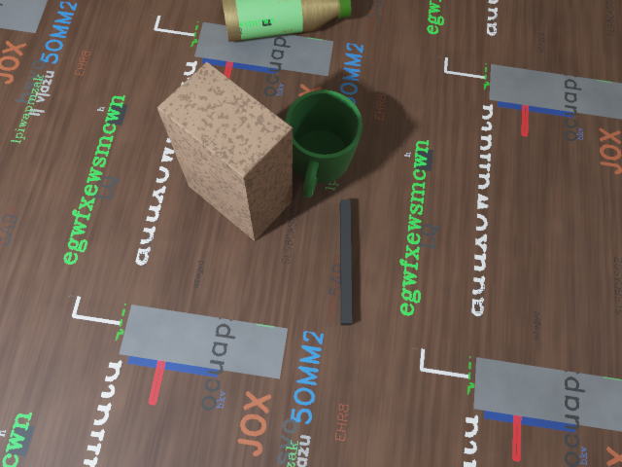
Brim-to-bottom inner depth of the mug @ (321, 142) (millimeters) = 69 mm
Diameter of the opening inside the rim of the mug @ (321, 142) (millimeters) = 70 mm
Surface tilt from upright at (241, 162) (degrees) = 90 degrees
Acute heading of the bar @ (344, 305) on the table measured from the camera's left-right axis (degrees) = 89 degrees
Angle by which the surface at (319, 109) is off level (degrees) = 86 degrees
